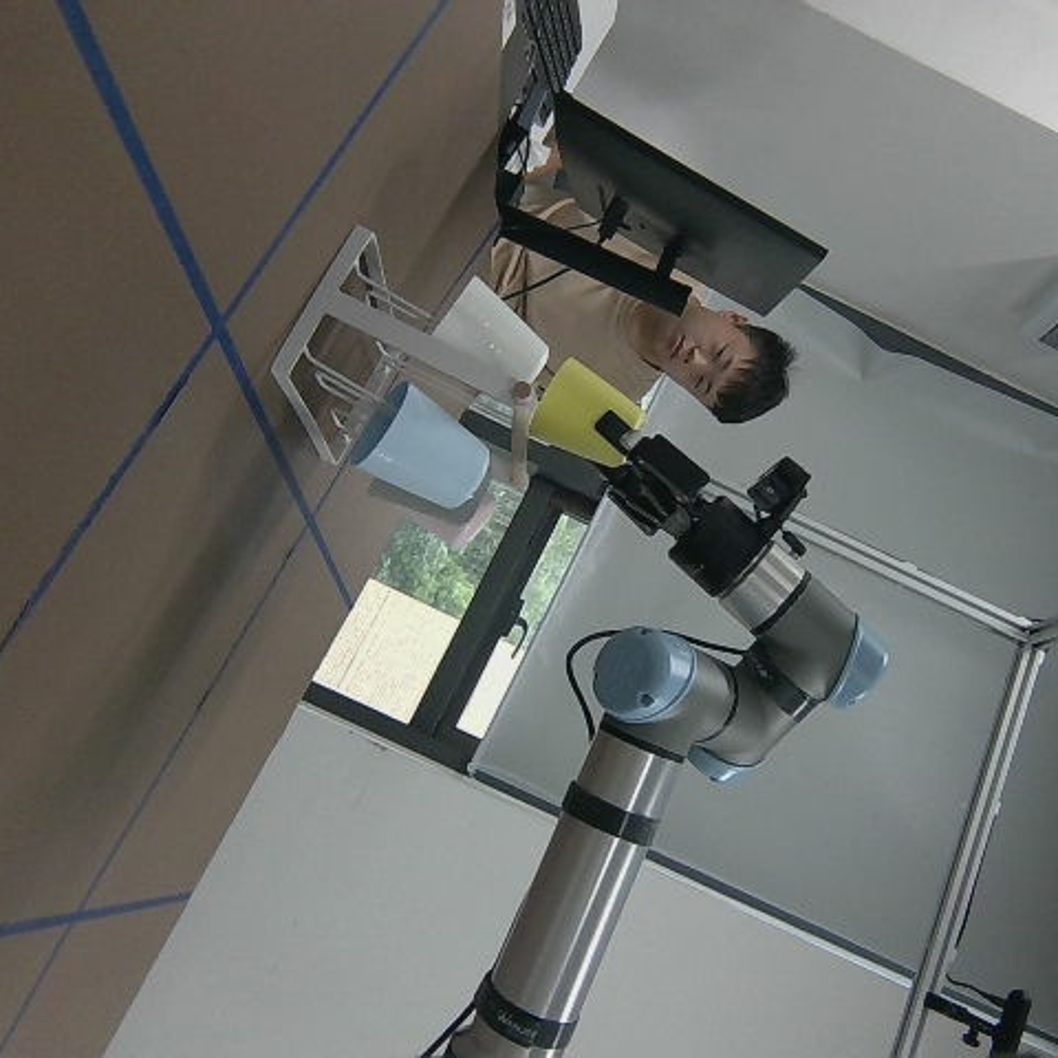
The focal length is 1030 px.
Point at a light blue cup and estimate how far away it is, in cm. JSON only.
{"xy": [415, 446], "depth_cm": 74.6}
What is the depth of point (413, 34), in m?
0.701
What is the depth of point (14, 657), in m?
0.568
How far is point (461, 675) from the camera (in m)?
2.756
